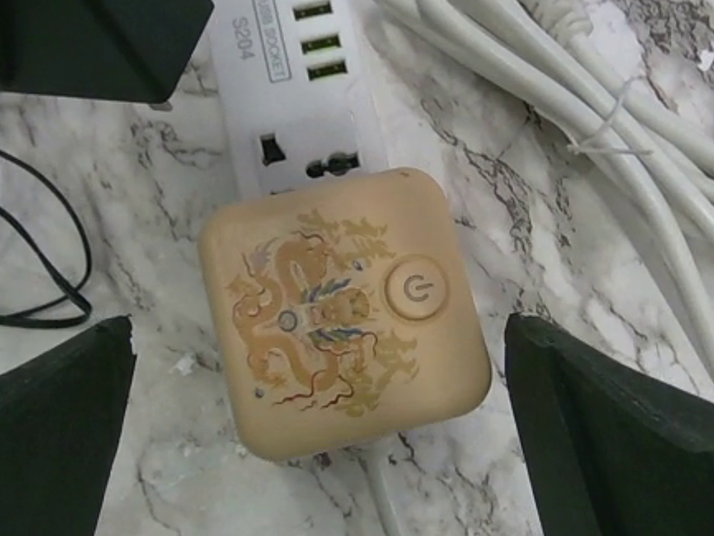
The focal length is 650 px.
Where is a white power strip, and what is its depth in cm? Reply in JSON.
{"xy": [299, 109], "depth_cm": 20.9}
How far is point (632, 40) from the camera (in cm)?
24.4
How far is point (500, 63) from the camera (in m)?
0.213
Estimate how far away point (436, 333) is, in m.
0.139
